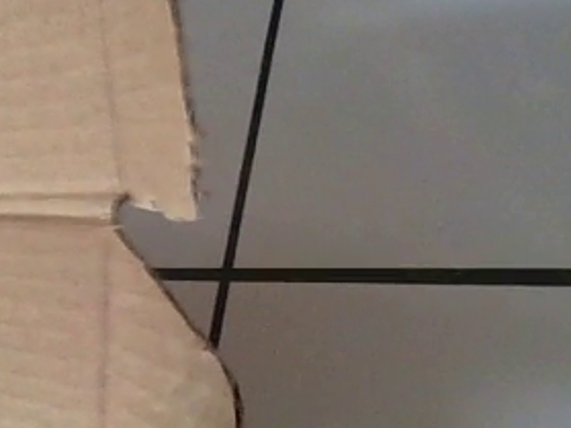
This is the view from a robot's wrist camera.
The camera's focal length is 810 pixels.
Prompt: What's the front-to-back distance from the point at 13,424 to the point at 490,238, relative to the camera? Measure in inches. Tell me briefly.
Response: 2.3 inches.

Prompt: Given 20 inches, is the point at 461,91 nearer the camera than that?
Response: Yes.

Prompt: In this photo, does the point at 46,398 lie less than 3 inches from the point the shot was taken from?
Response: No.

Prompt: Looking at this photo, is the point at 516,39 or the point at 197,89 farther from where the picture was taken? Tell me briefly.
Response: The point at 197,89, I'd say.

